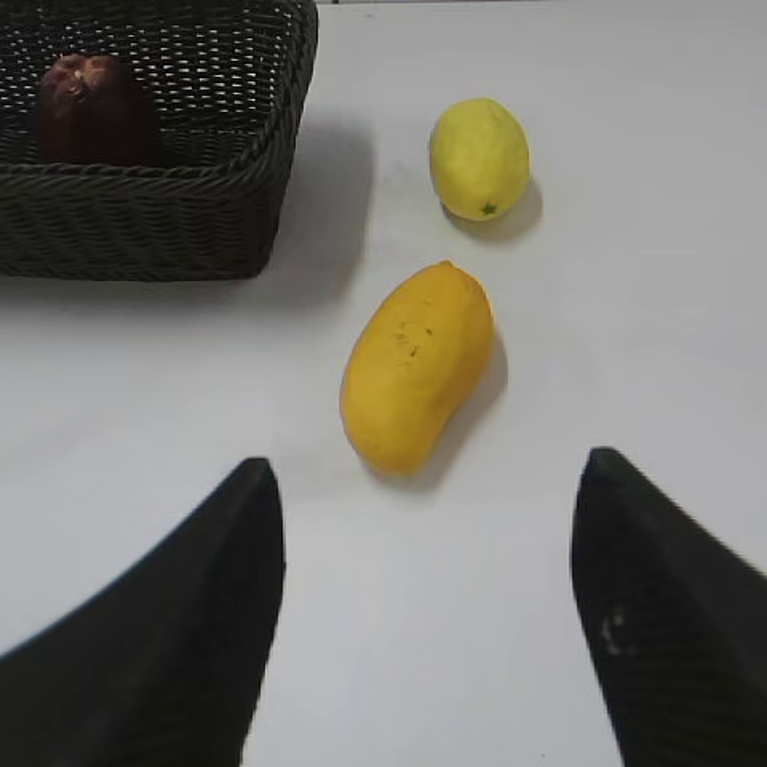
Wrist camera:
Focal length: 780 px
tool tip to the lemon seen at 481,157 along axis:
35.3 cm
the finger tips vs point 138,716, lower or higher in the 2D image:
Higher
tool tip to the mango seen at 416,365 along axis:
22.9 cm
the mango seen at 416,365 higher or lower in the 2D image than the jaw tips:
Higher
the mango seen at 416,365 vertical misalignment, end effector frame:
Down 8.1 cm
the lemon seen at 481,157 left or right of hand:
Right
